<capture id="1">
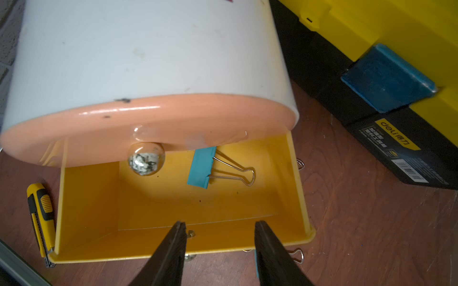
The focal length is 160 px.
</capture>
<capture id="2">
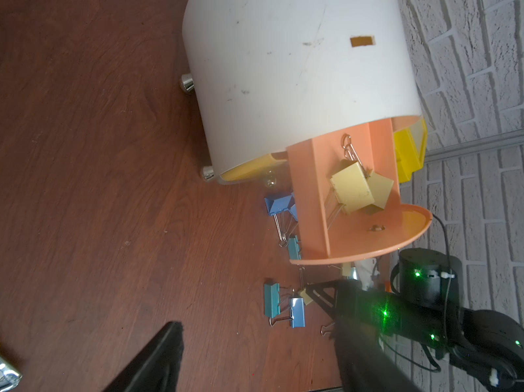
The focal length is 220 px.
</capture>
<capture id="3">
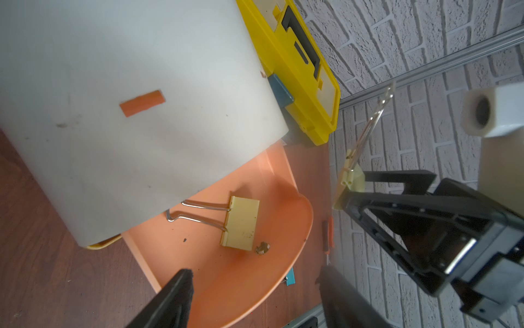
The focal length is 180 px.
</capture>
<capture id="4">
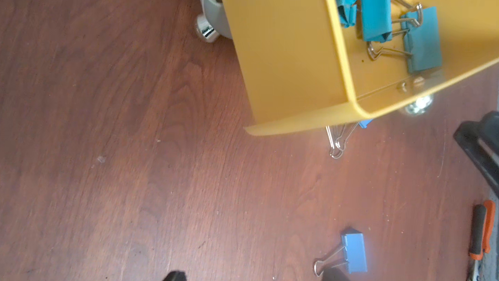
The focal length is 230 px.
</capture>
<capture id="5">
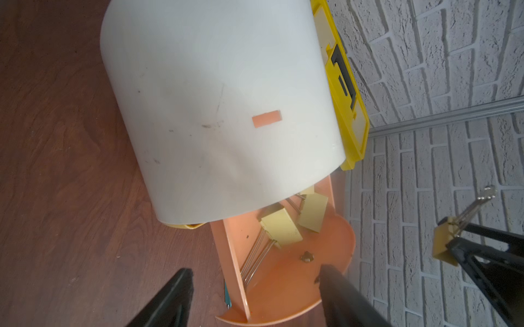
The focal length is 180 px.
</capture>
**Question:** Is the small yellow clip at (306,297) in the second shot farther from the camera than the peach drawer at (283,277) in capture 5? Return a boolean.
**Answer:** True

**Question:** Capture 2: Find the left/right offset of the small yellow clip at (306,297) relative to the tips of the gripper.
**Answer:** Right: 0.092 metres

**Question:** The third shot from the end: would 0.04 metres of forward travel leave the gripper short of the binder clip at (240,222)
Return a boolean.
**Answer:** True

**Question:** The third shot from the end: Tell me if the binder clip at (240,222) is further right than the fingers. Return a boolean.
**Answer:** False

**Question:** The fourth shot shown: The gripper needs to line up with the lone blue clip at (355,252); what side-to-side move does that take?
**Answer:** Right: 0.133 metres

